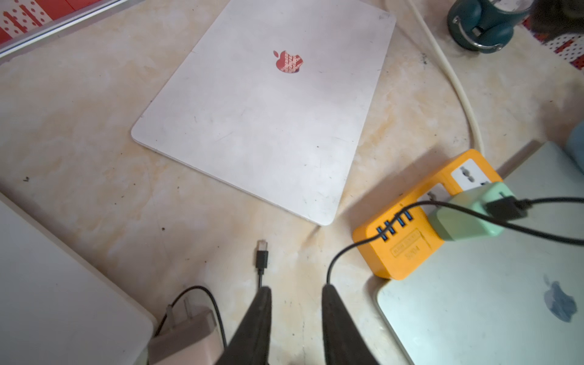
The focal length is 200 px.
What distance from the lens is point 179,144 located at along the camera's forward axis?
200mm

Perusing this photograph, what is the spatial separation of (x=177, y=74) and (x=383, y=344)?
0.320 m

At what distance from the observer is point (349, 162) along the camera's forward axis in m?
0.212

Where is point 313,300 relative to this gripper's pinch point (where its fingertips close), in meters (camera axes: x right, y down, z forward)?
(0.017, 0.050, 0.087)

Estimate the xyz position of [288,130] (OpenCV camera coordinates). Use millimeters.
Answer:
(-6, -49, 216)

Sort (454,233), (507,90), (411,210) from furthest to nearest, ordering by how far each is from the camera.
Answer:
(507,90), (411,210), (454,233)

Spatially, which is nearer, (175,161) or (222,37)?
(175,161)

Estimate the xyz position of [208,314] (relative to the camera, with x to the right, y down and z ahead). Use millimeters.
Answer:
(-65, 96, 156)

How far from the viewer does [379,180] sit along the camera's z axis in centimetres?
22.5

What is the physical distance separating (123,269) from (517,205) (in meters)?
0.295

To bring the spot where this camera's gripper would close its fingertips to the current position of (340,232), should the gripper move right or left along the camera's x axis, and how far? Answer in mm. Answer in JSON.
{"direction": "right", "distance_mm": 46}

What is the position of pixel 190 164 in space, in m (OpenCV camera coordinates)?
(-0.099, -0.014, 0.196)

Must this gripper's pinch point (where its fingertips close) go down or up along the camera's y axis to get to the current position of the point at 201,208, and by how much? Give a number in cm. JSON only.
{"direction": "up", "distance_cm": 2.5}

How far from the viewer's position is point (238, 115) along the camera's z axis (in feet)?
0.707

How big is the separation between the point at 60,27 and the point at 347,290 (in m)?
0.422

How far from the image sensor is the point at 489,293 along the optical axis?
18.7 cm

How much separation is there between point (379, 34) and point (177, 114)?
0.887 feet

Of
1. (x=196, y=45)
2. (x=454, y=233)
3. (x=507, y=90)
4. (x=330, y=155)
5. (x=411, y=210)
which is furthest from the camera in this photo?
(x=507, y=90)

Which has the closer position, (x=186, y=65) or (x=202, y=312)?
(x=202, y=312)

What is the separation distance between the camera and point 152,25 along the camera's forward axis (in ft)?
0.834

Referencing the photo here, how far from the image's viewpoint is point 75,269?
15.8 cm

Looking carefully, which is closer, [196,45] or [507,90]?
[196,45]

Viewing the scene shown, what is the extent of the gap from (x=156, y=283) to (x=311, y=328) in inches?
5.39

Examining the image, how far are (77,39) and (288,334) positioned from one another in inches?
14.72

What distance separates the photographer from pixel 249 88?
22.7cm

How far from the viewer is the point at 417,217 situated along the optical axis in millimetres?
185

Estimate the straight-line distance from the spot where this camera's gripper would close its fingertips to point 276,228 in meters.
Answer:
0.104
